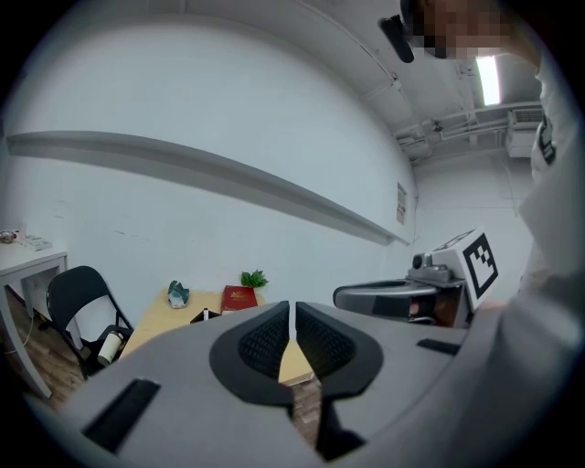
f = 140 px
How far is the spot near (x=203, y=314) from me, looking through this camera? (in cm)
37.6
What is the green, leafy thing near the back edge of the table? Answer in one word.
Plant
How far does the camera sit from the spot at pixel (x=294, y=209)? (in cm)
100.1
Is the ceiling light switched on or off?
The ceiling light is switched on.
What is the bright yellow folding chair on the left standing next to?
The folding chair on the left is black, not bright yellow, and it stands next to a white desk.
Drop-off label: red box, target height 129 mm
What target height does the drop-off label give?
The label gives a target height of 129 mm.
